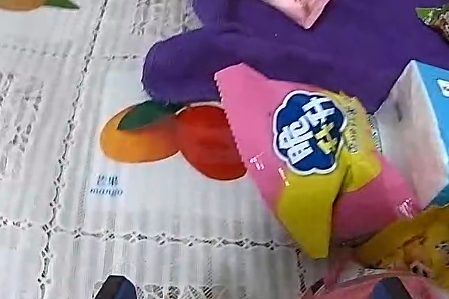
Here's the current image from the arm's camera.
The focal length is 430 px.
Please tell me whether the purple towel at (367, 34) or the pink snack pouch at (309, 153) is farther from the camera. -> the purple towel
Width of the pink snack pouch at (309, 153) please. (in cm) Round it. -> 6 cm
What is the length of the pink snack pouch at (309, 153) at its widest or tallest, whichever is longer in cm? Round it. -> 9 cm
